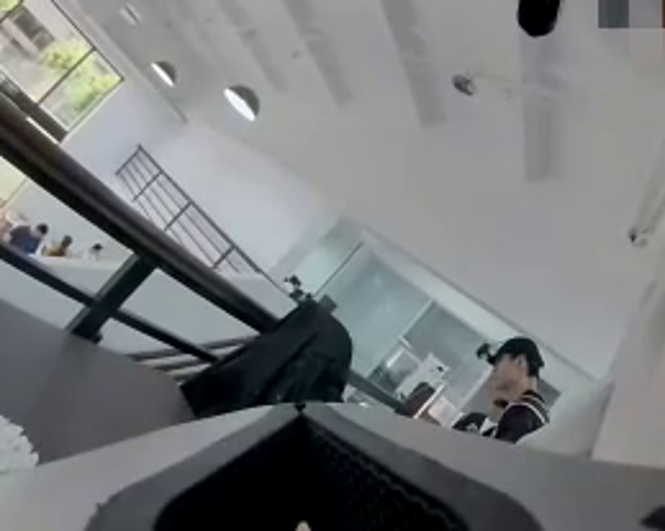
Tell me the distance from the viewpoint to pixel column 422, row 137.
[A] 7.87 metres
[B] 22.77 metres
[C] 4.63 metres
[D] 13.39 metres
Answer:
C
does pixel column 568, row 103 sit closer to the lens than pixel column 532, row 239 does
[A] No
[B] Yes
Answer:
B
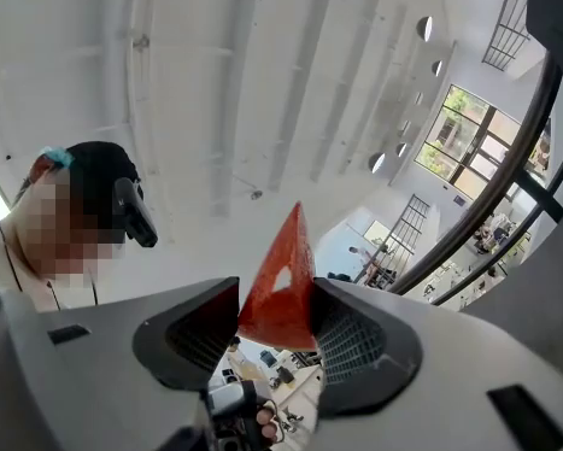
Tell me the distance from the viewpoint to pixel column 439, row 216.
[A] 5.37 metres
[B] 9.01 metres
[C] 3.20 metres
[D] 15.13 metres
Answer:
A
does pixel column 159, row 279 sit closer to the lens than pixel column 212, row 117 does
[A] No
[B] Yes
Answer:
A
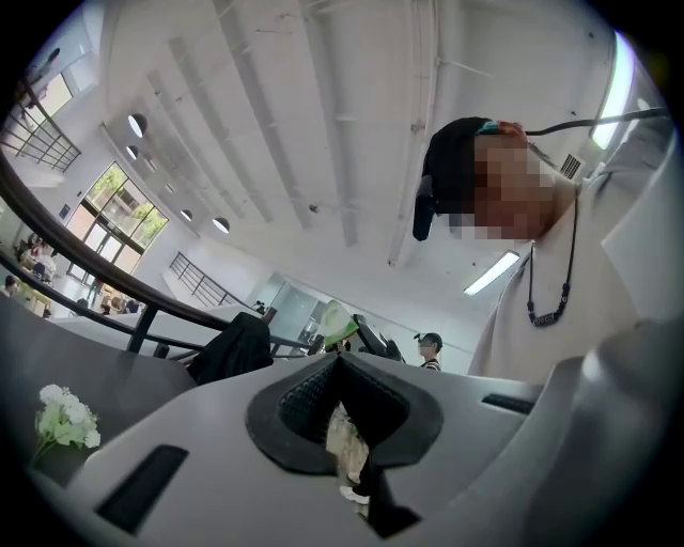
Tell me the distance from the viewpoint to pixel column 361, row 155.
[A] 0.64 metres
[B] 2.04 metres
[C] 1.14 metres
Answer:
B
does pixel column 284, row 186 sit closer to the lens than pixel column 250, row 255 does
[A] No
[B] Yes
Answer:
B
